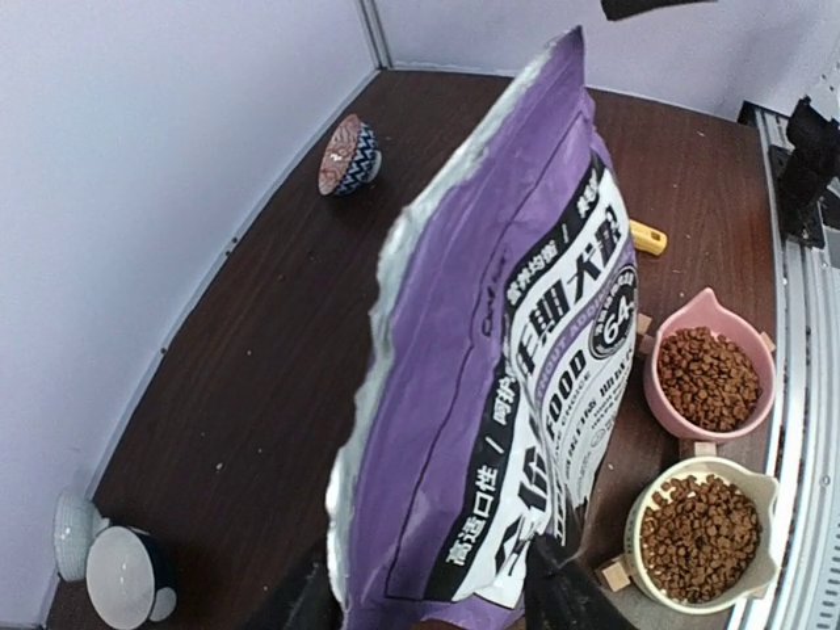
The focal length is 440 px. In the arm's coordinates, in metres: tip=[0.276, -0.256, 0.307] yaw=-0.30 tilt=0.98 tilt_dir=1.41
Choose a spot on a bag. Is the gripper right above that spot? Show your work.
Bag: at (503, 315)
Going straight down, the gripper lands at: (463, 560)
Gap right in the image ≈ 0.018 m
Gap up in the image ≈ 0.086 m
Image right, in the arm's axes = (cos(yaw), sin(yaw)) = (cos(-0.30), sin(-0.30)) = (0.955, -0.296)
Image up, in the arm's axes = (-sin(yaw), cos(yaw)) = (0.296, 0.955)
Move = gap right * image right + gap up * image up = 0.018 * (0.955, -0.296) + 0.086 * (0.296, 0.955) = (0.043, 0.077) m
New position = tip + move = (0.276, -0.256) + (0.043, 0.077) = (0.319, -0.179) m
Distance to move = sqrt(0.043^2 + 0.077^2) = 0.088 m
Lined up (within 0.02 m)? 0.088 >= 0.02, so no
